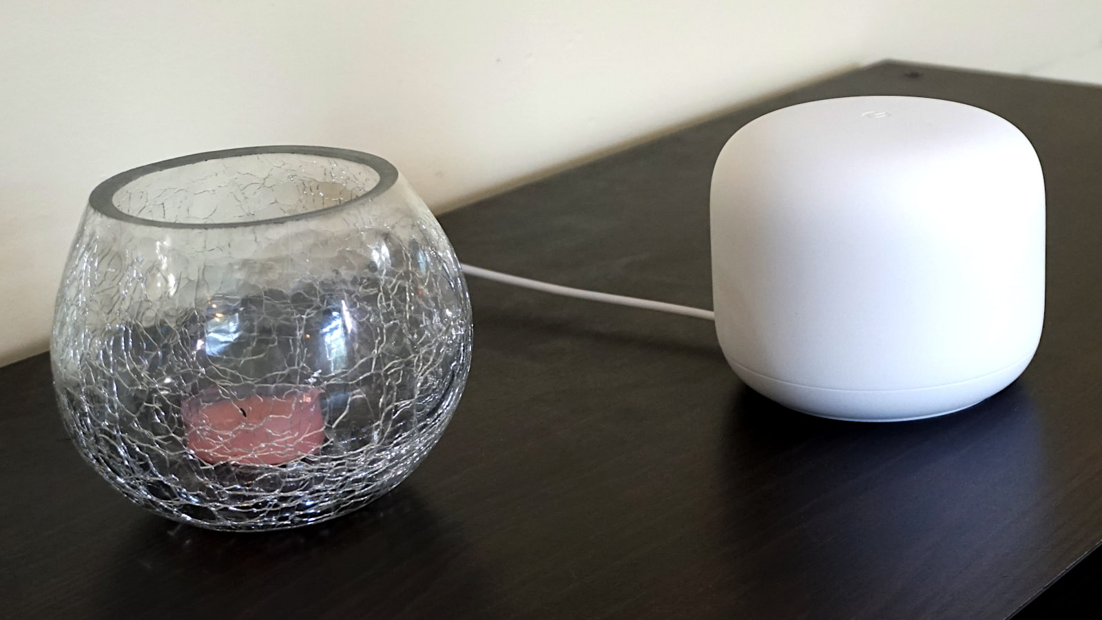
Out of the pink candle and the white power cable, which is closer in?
the pink candle
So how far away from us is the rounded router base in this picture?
520 mm
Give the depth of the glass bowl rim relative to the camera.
488 mm
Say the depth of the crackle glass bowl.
457 mm
